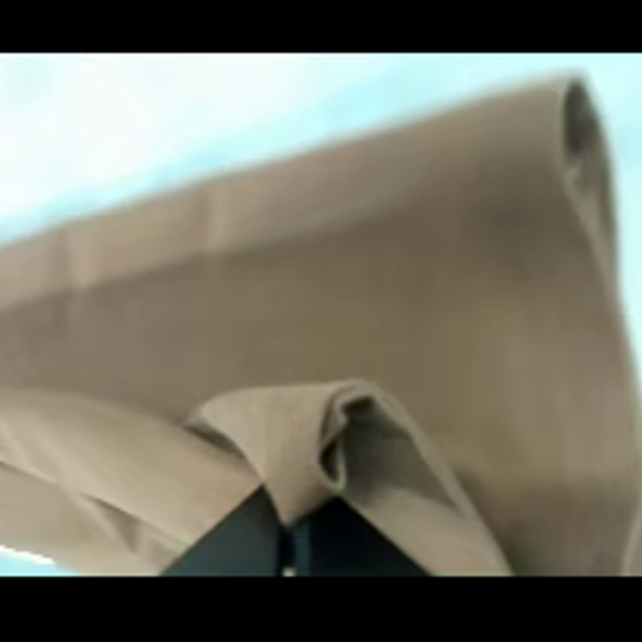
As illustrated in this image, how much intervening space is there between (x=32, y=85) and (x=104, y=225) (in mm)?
74

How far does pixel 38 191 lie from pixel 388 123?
7.17 inches

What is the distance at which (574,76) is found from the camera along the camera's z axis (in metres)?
0.182

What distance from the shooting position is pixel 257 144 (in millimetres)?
245

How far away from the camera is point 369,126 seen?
0.718 feet

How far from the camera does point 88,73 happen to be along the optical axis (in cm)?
28.3

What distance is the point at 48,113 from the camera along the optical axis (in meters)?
0.304

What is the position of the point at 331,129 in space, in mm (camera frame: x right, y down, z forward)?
(3, -60, 226)

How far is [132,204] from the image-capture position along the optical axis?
0.942 feet

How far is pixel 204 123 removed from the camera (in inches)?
10.08

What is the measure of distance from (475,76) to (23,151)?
0.706ft

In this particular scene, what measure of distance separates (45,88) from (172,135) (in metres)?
0.076

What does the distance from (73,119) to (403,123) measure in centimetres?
15.4

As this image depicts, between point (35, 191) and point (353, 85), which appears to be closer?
point (353, 85)

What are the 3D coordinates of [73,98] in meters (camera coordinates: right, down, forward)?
(-0.101, -0.091, 0.292)

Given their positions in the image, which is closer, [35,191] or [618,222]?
[618,222]

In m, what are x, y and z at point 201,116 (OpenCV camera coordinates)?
(-0.043, -0.073, 0.256)

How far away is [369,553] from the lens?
0.138 meters

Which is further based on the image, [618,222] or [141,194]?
[141,194]

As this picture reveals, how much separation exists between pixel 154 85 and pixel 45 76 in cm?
6.6

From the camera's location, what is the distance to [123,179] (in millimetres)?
288
